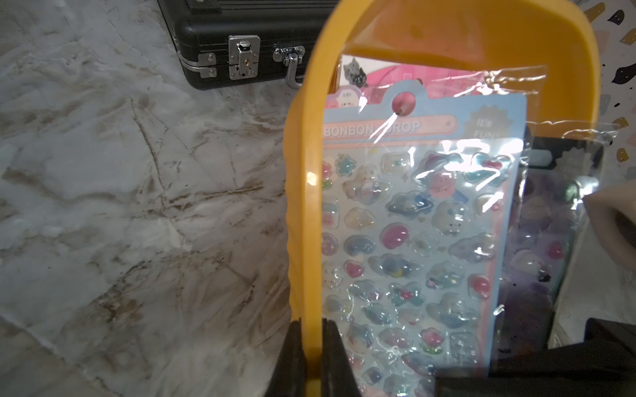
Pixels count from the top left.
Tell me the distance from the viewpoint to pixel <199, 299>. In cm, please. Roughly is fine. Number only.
17
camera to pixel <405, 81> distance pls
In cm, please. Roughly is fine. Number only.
9
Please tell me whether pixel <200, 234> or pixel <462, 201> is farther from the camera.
pixel <200, 234>
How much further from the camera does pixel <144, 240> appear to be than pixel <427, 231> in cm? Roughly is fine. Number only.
6
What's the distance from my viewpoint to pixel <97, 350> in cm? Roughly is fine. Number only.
14
